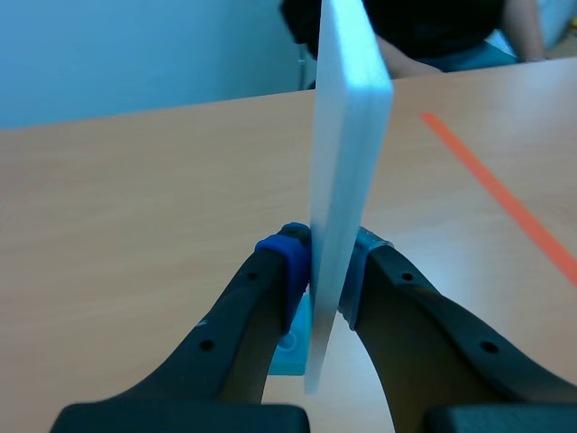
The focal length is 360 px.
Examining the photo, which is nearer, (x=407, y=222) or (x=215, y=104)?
(x=407, y=222)

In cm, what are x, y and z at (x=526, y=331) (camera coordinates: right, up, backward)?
(16.5, -7.6, -24.6)

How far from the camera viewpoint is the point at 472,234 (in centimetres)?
30.6

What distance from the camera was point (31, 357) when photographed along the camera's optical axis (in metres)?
0.236

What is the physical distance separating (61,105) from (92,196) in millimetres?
445

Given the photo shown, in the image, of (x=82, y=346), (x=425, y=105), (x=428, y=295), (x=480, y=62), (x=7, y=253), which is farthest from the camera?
(x=480, y=62)

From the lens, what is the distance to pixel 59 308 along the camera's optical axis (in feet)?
0.855

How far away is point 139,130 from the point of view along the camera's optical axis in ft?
1.362

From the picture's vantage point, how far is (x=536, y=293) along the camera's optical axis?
0.874 ft

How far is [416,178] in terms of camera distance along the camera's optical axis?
0.356 metres

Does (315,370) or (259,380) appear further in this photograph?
(315,370)

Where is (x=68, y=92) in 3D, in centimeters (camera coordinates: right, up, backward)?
(-41.2, 24.4, -64.9)

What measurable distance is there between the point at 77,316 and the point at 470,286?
0.968ft

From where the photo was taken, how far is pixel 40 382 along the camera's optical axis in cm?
22.6

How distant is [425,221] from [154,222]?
9.57 inches

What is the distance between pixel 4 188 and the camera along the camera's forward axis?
350 millimetres

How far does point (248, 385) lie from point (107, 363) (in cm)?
20.7

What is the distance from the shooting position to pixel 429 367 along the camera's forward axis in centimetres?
6.7

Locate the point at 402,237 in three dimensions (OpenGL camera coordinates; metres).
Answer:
(0.095, -0.012, -0.304)

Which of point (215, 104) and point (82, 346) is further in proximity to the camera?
point (215, 104)

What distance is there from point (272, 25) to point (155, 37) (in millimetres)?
282

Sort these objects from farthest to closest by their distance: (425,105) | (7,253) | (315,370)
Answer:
(425,105) → (7,253) → (315,370)
